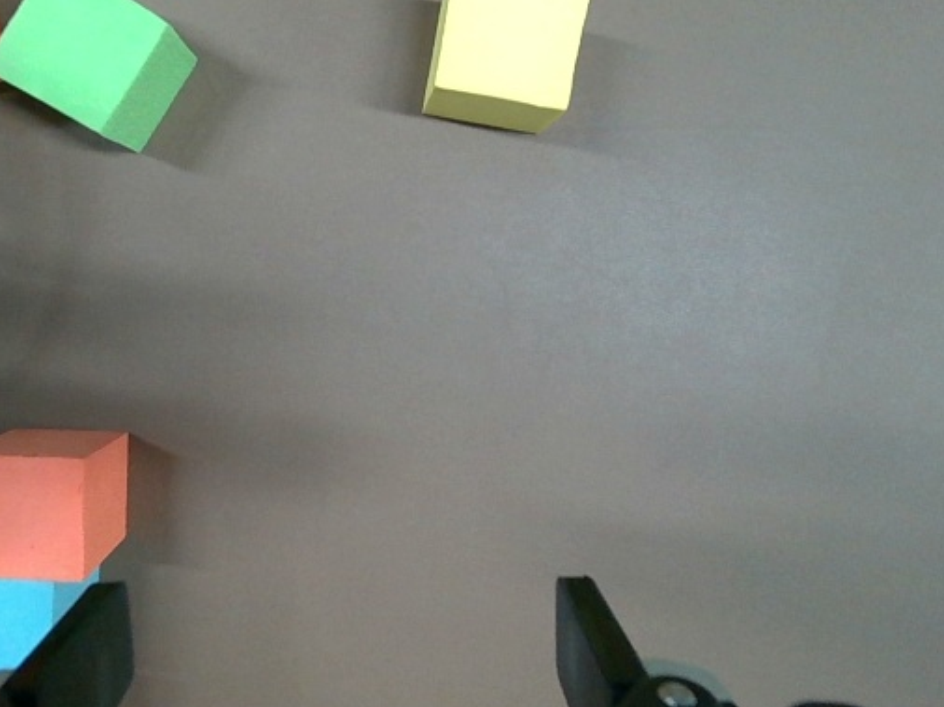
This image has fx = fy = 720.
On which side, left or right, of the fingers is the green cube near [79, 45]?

Left.

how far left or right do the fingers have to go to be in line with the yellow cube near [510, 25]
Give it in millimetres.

Right: 66 mm.

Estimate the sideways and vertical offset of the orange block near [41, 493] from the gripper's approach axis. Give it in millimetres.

Left: 152 mm and down: 38 mm.

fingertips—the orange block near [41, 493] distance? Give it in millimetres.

232 mm.

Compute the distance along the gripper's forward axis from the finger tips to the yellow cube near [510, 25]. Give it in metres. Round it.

0.18 m.

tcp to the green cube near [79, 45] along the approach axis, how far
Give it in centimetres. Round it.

18 cm.

